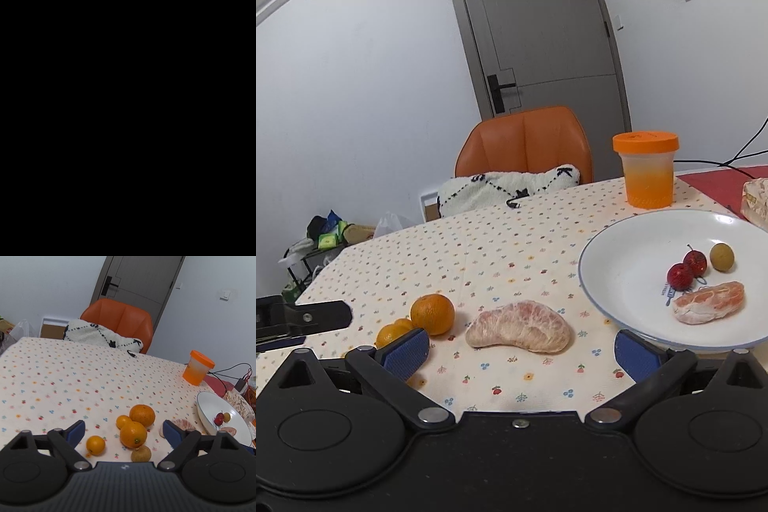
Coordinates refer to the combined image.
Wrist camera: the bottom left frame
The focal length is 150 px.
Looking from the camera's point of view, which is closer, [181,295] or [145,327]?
[145,327]

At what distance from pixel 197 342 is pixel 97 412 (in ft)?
4.074

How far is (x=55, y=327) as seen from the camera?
4.364ft

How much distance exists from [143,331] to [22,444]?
2.948 ft

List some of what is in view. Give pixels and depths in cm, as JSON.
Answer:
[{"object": "tablecloth", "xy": [47, 378], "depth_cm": 26.2}, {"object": "lone orange", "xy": [95, 445], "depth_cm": 16.7}, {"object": "large orange", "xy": [142, 415], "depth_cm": 22.6}]

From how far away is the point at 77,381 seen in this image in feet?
0.951

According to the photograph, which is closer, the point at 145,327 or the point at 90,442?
the point at 90,442

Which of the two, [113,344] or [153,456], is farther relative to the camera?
[113,344]

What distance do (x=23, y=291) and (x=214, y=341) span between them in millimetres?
1926

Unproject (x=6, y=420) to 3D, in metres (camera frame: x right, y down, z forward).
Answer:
(-0.175, 0.051, 0.154)

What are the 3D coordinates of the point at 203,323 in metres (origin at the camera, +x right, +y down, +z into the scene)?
(0.683, -0.544, 1.116)

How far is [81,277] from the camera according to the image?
46.66 inches

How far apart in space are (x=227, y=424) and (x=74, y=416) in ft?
1.315

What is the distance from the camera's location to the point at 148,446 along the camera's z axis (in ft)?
0.712

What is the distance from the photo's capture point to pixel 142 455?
17.4 centimetres

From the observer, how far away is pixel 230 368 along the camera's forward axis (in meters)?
0.874

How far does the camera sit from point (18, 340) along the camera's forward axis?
3.658 feet

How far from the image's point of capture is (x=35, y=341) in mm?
374
